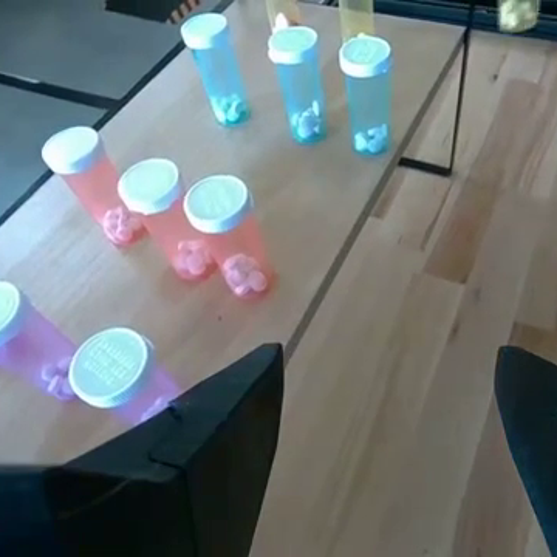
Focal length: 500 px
sideways offset of the yellow bottle seen at <353, 23> from fingertips = Left 1.2 centimeters
finger alignment to the pink bottle seen at <75, 155> = Left 14.0 centimeters / up 3.2 centimeters
TCP to the pink bottle seen at <75, 155> along tool axis = 13.9 centimeters
